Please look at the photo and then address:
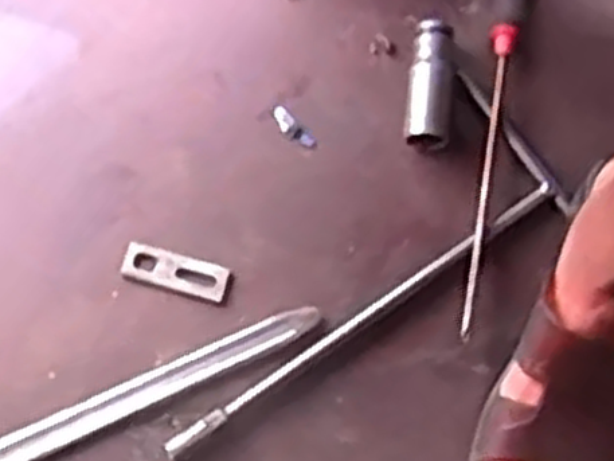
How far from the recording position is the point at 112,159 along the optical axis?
0.660m

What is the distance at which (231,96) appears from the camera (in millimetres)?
675

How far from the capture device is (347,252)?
2.137ft

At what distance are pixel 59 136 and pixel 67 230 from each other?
0.062m

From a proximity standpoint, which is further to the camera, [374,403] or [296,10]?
[296,10]

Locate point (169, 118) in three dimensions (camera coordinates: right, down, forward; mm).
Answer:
(-86, -70, 668)

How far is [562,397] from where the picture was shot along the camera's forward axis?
58.7 centimetres

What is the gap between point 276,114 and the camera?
26.43 inches

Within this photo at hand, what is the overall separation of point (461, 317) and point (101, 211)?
226mm

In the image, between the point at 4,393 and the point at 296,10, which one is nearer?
the point at 4,393

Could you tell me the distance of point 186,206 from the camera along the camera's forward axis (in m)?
0.648

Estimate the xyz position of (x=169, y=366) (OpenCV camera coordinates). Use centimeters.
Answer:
(-8.0, 7.9, 62.3)

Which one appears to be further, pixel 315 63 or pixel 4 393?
pixel 315 63

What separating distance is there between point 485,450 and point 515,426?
0.025m

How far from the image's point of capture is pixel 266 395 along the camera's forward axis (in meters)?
0.623

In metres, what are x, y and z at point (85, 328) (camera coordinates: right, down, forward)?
(-0.130, 0.057, 0.625)

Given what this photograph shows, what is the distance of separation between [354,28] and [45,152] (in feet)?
0.699

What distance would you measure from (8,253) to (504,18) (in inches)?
13.50

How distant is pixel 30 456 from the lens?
1.980ft

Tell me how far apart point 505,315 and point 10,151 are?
32.0 cm

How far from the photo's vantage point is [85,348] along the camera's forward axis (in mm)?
622
